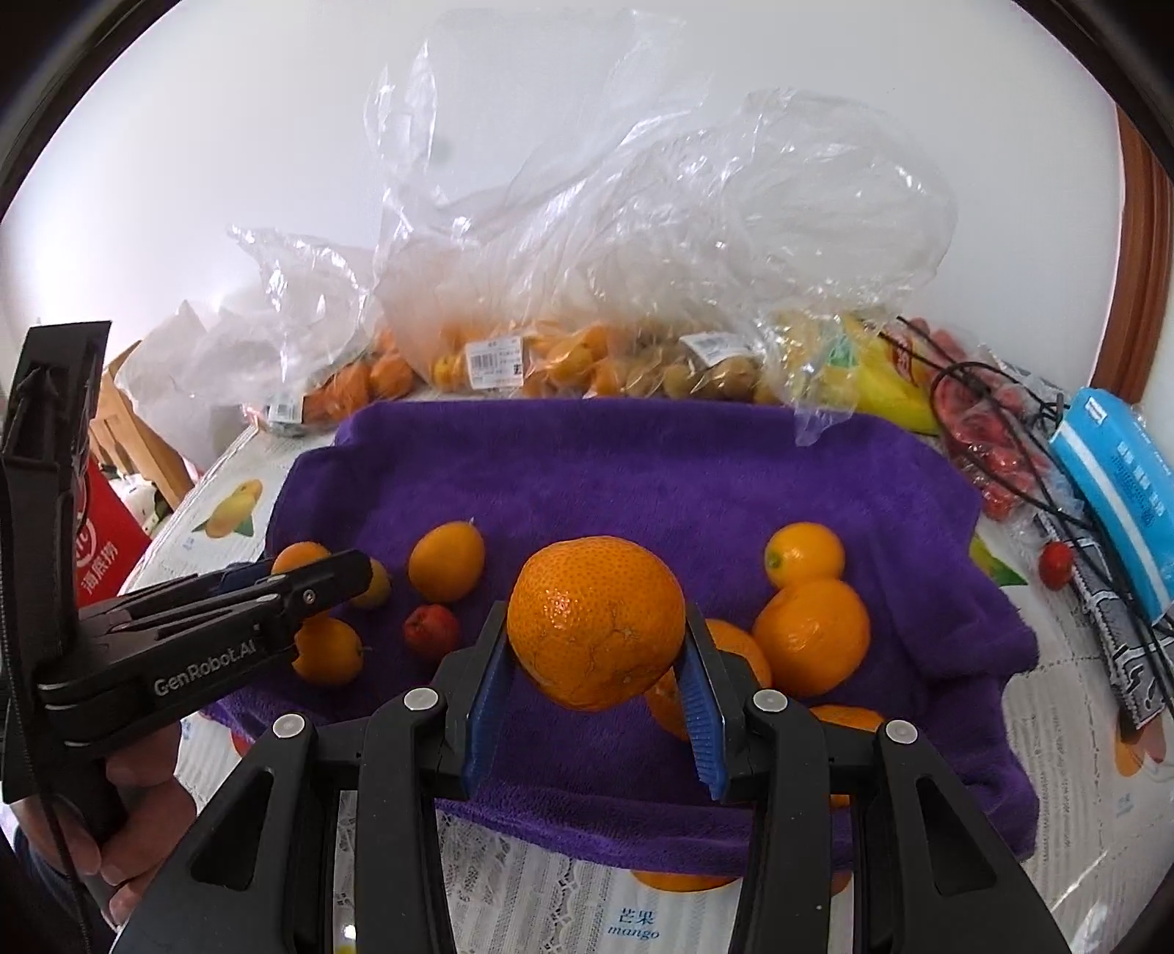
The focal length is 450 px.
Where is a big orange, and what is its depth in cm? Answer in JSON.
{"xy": [596, 607], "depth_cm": 9.3}
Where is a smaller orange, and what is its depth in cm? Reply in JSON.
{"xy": [805, 551], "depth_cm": 16.4}
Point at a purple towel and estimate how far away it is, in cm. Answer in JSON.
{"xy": [695, 481], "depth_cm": 24.1}
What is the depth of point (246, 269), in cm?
40.7
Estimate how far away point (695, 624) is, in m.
0.103
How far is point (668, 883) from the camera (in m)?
0.108
